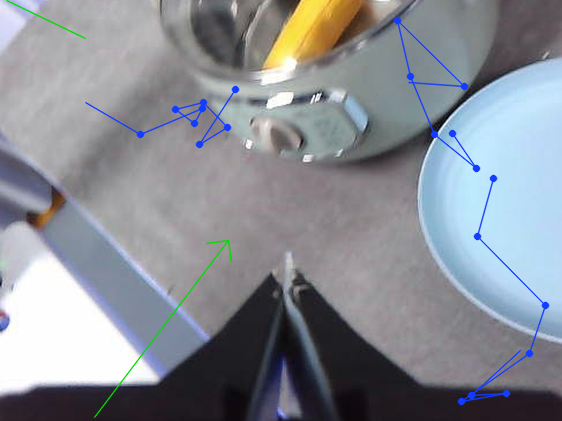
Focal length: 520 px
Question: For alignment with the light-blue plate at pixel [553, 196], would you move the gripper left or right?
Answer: It's right for the light-blue plate at pixel [553, 196].

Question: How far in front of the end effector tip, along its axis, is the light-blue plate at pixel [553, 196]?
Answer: The light-blue plate at pixel [553, 196]: 8.3 inches.

